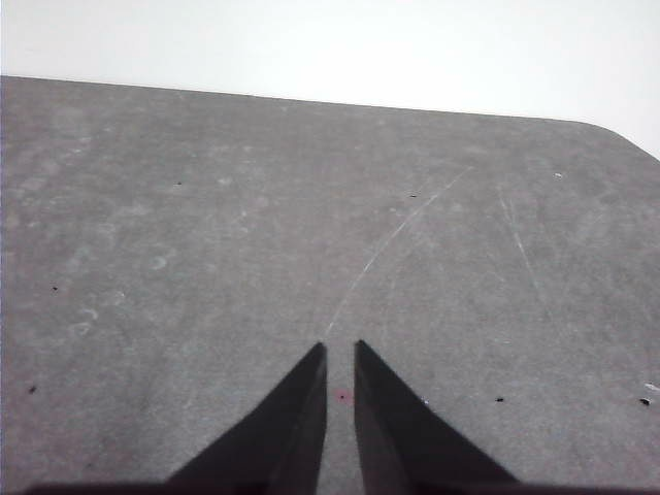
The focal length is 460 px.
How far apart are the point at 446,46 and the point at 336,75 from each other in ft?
0.512

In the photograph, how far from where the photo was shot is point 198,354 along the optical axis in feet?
0.886

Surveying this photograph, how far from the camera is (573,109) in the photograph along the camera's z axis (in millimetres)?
708

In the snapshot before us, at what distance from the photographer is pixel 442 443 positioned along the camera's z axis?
75mm

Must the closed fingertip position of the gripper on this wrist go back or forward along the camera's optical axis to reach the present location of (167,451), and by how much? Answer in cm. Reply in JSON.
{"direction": "forward", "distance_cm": 9.6}

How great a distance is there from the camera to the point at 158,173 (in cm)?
44.8

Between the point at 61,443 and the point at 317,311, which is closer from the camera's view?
the point at 61,443

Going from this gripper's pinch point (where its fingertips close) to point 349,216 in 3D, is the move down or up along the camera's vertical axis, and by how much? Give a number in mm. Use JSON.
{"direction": "up", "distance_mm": 57}

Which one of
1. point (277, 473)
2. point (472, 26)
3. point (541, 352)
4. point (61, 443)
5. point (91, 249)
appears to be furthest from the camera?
point (472, 26)

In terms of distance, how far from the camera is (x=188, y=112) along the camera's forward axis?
597 mm

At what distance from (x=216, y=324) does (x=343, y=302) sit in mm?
86

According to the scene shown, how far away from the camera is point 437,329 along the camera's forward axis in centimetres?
30.9

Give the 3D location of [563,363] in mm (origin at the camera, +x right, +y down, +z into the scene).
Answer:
(143, 75, 297)

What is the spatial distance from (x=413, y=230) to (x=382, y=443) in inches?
13.33

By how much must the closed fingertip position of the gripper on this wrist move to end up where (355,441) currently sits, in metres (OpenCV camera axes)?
(0.007, 0.068, 0.110)

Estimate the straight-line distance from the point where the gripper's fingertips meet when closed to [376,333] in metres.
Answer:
0.180

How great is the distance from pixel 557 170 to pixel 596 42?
0.745 ft

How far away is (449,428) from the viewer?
8.1 cm

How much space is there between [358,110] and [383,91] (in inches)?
1.77

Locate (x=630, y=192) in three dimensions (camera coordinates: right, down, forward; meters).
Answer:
(0.339, -0.062, 0.542)

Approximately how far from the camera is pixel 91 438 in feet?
0.721

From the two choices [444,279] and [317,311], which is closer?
[317,311]

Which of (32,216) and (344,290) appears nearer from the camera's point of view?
(344,290)

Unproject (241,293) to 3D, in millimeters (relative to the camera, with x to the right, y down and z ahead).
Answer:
(-66, 32, 318)

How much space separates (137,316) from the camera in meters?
0.289

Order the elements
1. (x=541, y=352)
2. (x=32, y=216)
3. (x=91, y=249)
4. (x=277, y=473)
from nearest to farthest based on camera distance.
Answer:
(x=277, y=473) → (x=541, y=352) → (x=91, y=249) → (x=32, y=216)

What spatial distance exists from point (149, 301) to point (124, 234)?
0.085 m
